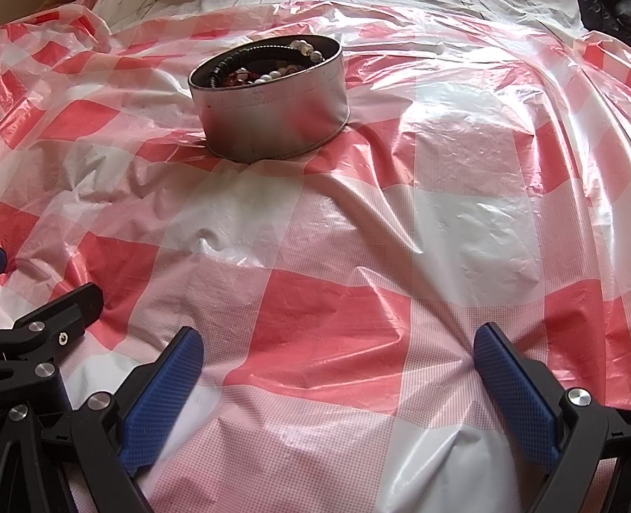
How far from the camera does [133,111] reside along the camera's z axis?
0.217 metres

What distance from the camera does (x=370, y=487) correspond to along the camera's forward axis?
0.075 m

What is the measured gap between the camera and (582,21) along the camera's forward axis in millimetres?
423

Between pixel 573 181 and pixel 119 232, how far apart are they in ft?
0.762

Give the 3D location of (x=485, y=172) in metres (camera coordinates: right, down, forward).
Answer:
(0.085, -0.042, 0.150)

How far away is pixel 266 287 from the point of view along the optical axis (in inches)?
5.11

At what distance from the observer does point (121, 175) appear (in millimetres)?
173

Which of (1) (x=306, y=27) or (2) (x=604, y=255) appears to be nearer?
(2) (x=604, y=255)

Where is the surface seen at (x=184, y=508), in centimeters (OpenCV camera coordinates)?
(-3.6, 6.8, 6.7)

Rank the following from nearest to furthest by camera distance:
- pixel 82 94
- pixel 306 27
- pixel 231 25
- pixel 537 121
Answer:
1. pixel 537 121
2. pixel 82 94
3. pixel 306 27
4. pixel 231 25

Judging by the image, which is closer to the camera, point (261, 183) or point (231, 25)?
point (261, 183)

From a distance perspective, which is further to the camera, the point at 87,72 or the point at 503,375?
the point at 87,72

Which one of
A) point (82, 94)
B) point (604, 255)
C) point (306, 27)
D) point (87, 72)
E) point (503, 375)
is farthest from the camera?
point (306, 27)

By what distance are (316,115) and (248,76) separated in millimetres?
67

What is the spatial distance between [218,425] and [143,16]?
31.50 inches

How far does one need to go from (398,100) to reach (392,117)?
0.071ft

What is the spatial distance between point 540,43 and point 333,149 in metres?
0.336

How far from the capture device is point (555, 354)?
0.094 m

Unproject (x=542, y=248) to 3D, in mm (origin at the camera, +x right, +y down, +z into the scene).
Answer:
(95, -2, 118)

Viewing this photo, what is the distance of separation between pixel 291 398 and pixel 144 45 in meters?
0.474

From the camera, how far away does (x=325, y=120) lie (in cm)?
18.1

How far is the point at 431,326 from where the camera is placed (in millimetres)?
114

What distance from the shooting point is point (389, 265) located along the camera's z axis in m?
0.132
